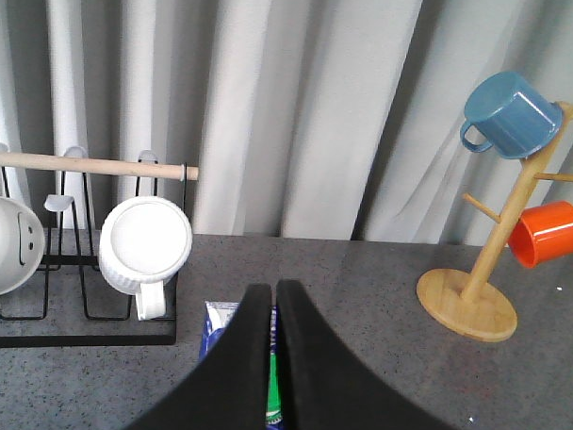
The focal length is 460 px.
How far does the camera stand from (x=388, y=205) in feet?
2.312

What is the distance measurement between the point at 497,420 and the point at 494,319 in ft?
0.477

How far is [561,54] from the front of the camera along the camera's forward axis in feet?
2.026

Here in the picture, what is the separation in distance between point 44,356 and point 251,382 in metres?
0.451

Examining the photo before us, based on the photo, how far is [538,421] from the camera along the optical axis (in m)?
0.487

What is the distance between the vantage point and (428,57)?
597mm

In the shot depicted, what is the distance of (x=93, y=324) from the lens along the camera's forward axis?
48.7cm

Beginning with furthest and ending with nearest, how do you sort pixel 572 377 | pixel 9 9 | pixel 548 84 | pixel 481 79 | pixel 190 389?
pixel 548 84, pixel 481 79, pixel 572 377, pixel 9 9, pixel 190 389

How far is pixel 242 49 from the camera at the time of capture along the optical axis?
53.2 centimetres

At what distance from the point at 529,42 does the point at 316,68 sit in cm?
28.2

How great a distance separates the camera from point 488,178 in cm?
72.0

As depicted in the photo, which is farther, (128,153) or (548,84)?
(548,84)

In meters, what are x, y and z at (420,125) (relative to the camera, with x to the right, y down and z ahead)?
(0.186, -0.124, 0.639)

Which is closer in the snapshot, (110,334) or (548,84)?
(110,334)

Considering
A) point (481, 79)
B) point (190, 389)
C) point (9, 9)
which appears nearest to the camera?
point (190, 389)

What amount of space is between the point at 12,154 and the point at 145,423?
428 millimetres

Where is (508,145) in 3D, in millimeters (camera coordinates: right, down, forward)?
(237, -74, 495)

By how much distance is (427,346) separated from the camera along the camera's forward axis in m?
0.552

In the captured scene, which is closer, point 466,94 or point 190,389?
point 190,389

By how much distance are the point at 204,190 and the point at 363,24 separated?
299 millimetres

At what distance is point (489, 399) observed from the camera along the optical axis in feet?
1.647

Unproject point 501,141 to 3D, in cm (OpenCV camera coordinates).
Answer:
(23.0, -7.8, 49.6)

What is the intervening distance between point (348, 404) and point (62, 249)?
0.576 m
